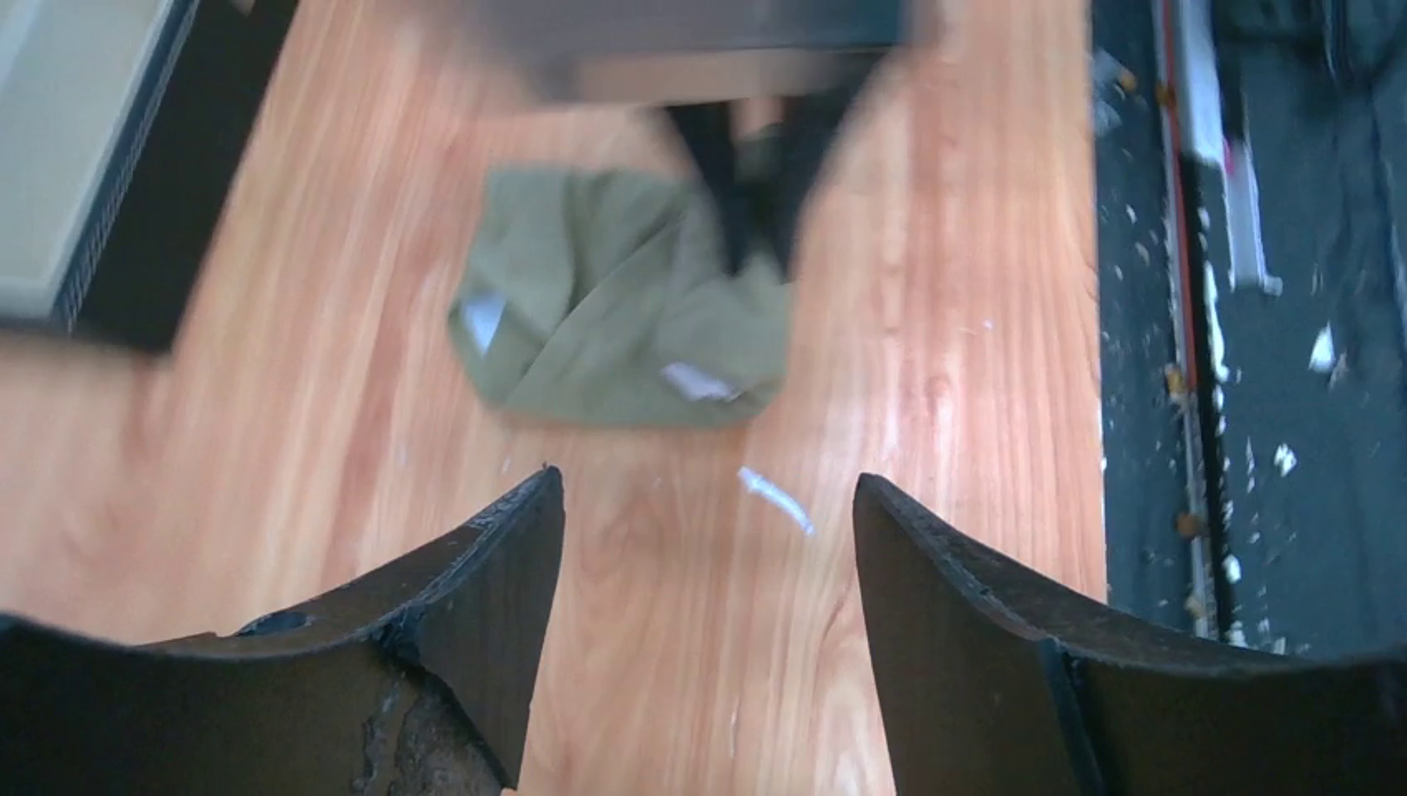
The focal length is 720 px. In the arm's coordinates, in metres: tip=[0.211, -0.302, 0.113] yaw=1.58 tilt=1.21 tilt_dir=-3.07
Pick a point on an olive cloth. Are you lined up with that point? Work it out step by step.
Olive cloth: pixel (608, 330)
Where the gripper would land if lowered straight down: (761, 547)
Offset right in the picture ≈ -0.056 m
Offset up in the picture ≈ 0.082 m
Picture right, in the arm's axes = (cos(yaw), sin(yaw)) = (cos(1.58), sin(1.58)) = (-0.009, 1.000)
Picture up, in the arm's axes = (-sin(yaw), cos(yaw)) = (-1.000, -0.009)
Move = offset right × picture right + offset up × picture up = -0.056 × (-0.009, 1.000) + 0.082 × (-1.000, -0.009) = (-0.081, -0.057) m
New position = tip + move = (0.211, -0.302) + (-0.081, -0.057) = (0.130, -0.359) m
Length of the move = √((-0.081)² + (-0.057)²) = 0.099 m
Lined up (within 0.02 m)? 0.099 ≥ 0.02, so no
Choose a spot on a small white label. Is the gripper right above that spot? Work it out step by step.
Small white label: pixel (701, 388)
Where the gripper would land if lowered straight down: (761, 547)
Offset right in the picture ≈ -0.018 m
Offset up in the picture ≈ 0.050 m
Picture right, in the arm's axes = (cos(yaw), sin(yaw)) = (cos(1.58), sin(1.58)) = (-0.009, 1.000)
Picture up, in the arm's axes = (-sin(yaw), cos(yaw)) = (-1.000, -0.009)
Move = offset right × picture right + offset up × picture up = -0.018 × (-0.009, 1.000) + 0.050 × (-1.000, -0.009) = (-0.050, -0.018) m
New position = tip + move = (0.211, -0.302) + (-0.050, -0.018) = (0.161, -0.320) m
Length of the move = √((-0.050)² + (-0.018)²) = 0.053 m
Lined up (within 0.02 m)? 0.053 ≥ 0.02, so no
